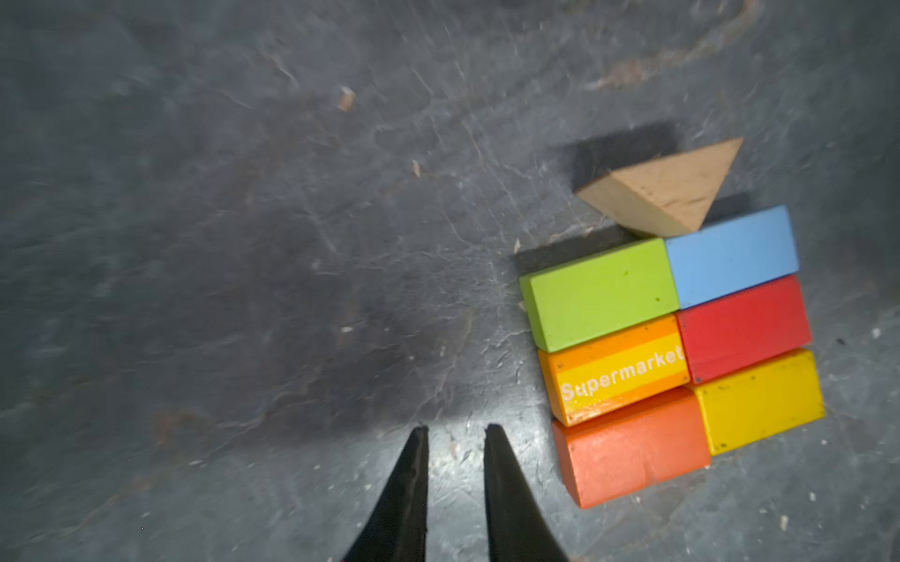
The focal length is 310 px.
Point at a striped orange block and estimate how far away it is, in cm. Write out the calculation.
Position in the image: (626, 366)
Opposite edges: (547, 390), (683, 352)
Size in the image = √((683 - 547)² + (390 - 352)²) = 141 px
Actual size ≈ 6.0 cm
Distance from the camera = focal length · actual size / size in the image = 310 · 6.0 / 141 = 13.2 cm
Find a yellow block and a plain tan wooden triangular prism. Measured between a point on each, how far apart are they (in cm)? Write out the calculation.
Yellow block: pixel (767, 399), depth ≈ 13.8 cm
Plain tan wooden triangular prism: pixel (657, 195), depth ≈ 11.8 cm
Gap in the image plane ≈ 10.0 cm
Depth gap = 13.8 - 11.8 = 2.0 cm
Distance = √(gap in the image plane² + depth gap²) = √(10.0² + 2.0²) = 10.2 cm
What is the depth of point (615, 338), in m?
0.13
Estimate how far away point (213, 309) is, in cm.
12.6
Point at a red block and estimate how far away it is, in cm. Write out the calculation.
Position in the image: (742, 329)
Opposite edges: (733, 294), (755, 362)
Size in the image = √((755 - 733)² + (362 - 294)²) = 71 px
Actual size ≈ 3.0 cm
Distance from the camera = focal length · actual size / size in the image = 310 · 3.0 / 71 = 13.1 cm
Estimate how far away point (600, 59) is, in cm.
14.6
